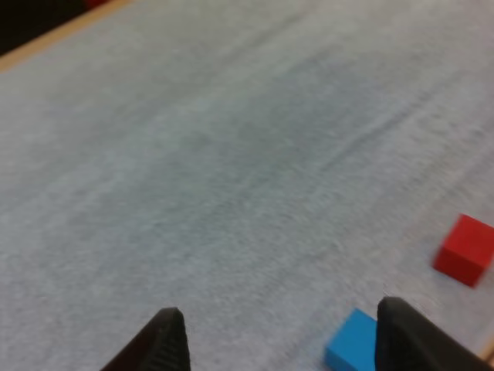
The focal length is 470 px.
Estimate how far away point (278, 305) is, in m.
0.41
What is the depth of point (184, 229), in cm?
47.2
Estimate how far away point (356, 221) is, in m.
0.46
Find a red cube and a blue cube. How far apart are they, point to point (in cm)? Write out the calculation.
Red cube: pixel (465, 250), depth ≈ 38.6 cm
Blue cube: pixel (353, 342), depth ≈ 34.9 cm
Offset in the image plane ≈ 11.7 cm
Depth offset = 38.6 − 34.9 = 3.7 cm
Distance = √(offset in the image plane² + depth offset²) = √(11.7² + 3.7²) = 12.3 cm
